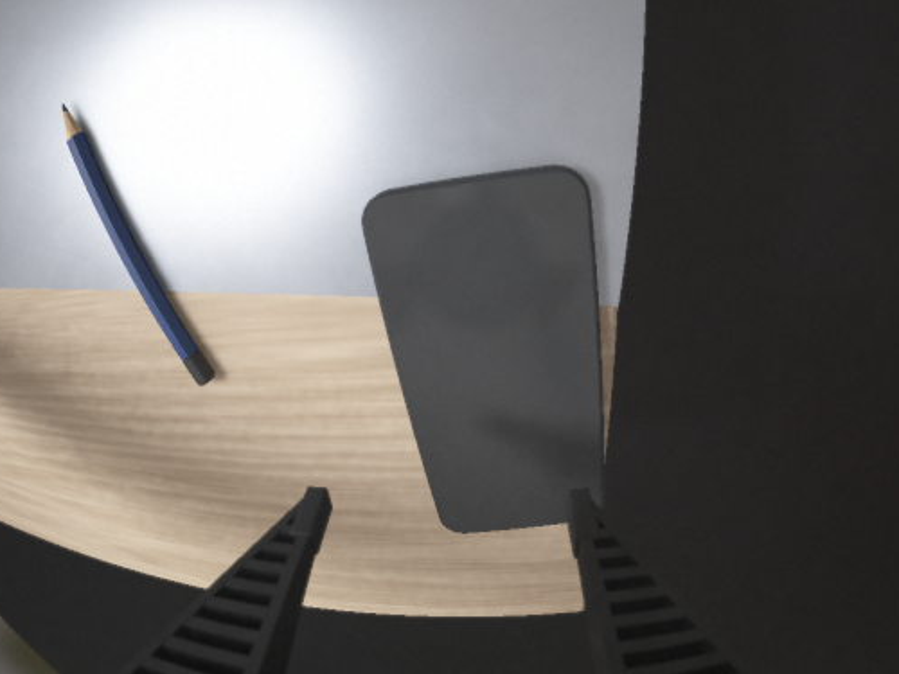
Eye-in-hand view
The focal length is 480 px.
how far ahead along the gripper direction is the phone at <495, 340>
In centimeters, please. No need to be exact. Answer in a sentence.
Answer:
Depth-wise, along the approach, the phone at <495, 340> lies in front of the fingers by 6 centimeters.
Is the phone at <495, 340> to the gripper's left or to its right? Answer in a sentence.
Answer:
The phone at <495, 340> lies to the gripper's right.
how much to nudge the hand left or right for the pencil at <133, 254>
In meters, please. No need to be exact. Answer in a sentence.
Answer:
The off-center distance of the pencil at <133, 254> from the gripper centerline is 0.13 meters to the left.
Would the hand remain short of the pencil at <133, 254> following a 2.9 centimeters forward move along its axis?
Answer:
Yes
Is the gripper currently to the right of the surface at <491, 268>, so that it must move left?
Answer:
No
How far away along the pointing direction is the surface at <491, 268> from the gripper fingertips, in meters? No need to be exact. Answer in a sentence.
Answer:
The fingertips would draw even with the surface at <491, 268> after a forward move of 0.06 meters.
